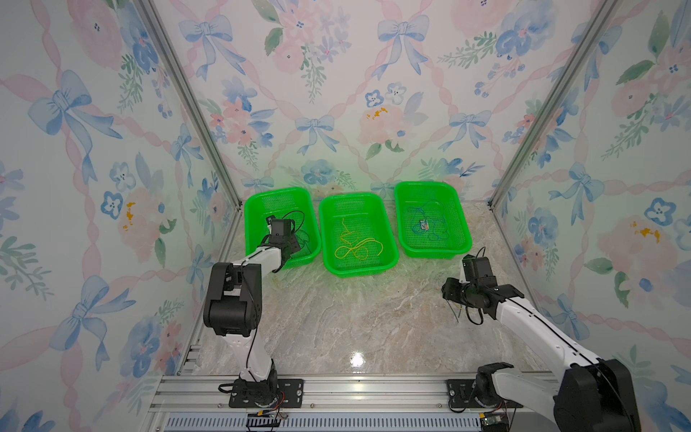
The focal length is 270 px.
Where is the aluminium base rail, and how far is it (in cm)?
(421, 397), 110.3 cm
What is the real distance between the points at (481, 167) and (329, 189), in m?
0.658
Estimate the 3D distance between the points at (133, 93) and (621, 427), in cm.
117.2
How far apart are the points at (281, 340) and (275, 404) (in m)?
0.173
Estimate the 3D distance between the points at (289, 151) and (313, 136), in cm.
11.6
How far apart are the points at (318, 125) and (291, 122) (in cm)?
9.7
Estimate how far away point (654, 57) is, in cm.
61.0
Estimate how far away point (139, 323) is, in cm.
69.1
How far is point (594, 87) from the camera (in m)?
0.762
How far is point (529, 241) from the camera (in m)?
1.036
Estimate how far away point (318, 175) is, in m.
1.162
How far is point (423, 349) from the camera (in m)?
0.836
